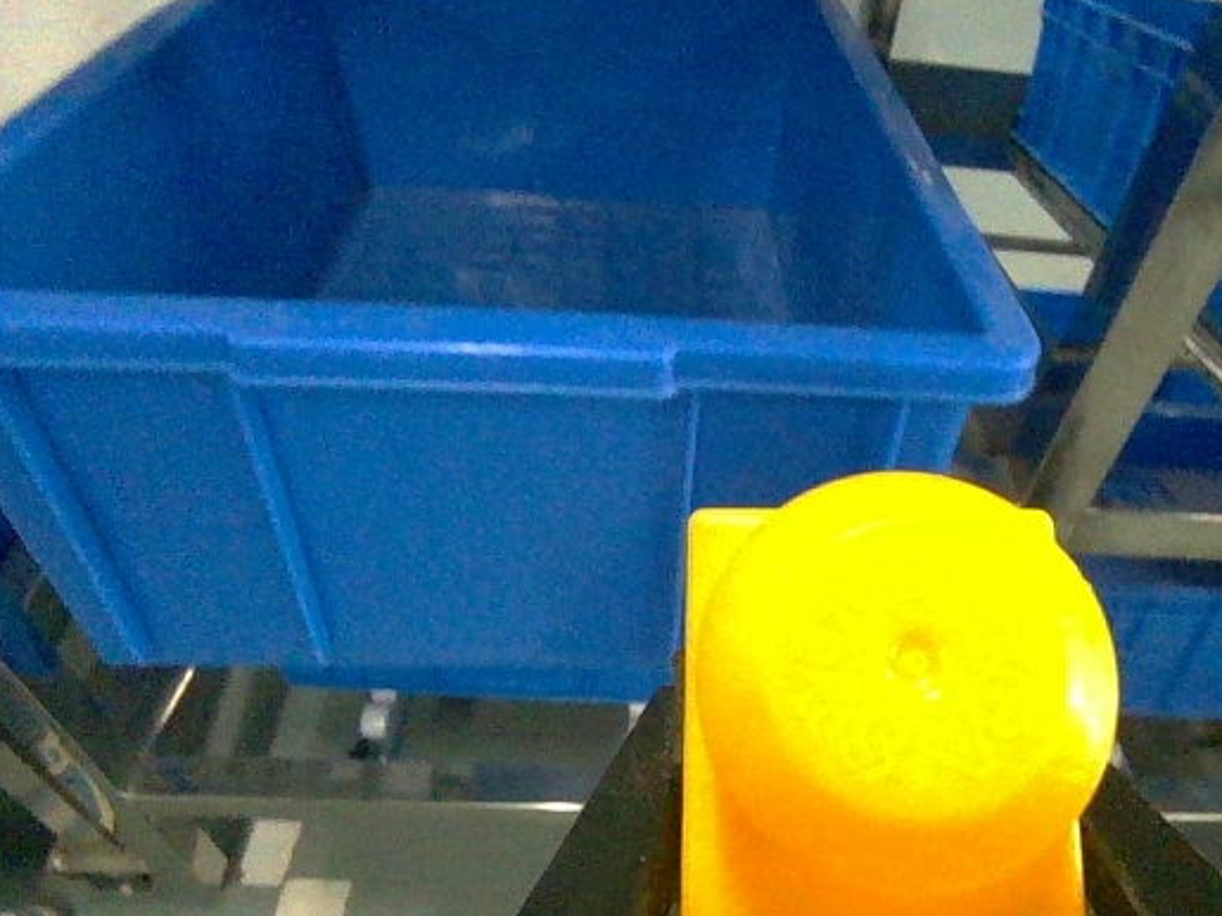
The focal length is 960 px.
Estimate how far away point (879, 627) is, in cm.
6.4
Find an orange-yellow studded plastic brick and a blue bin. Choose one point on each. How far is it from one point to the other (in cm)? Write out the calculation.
Orange-yellow studded plastic brick: at (905, 677), depth ~ 6.3 cm
Blue bin: at (430, 264), depth ~ 64.3 cm
Gap in the image plane ~ 28.8 cm
Depth gap = 64.3 - 6.3 = 58.0 cm
Total distance = sqrt(gap in the image plane**2 + depth gap**2) = sqrt(28.8**2 + 58.0**2) = 64.8 cm
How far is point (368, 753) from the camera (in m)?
0.826
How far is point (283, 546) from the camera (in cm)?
32.0
